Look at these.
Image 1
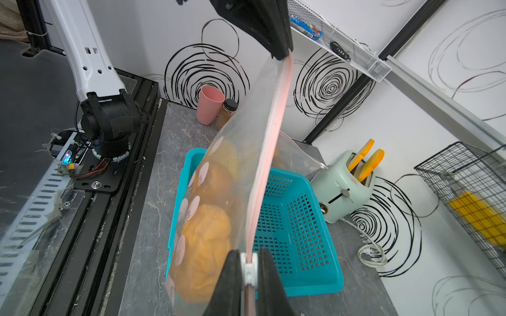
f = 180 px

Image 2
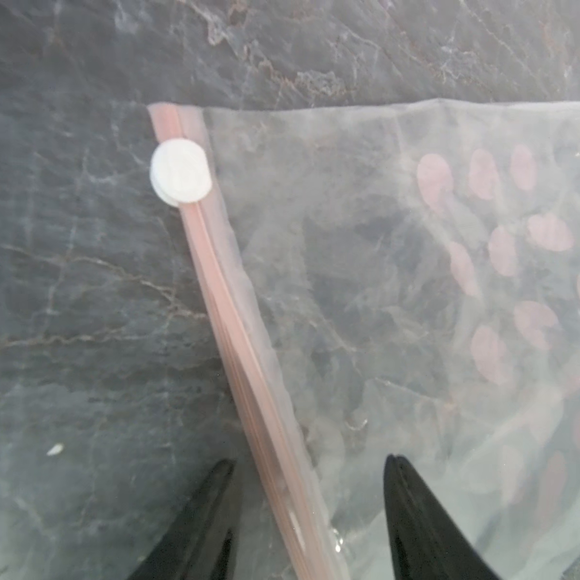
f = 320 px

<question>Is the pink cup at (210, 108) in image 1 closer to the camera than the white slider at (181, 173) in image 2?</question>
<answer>No</answer>
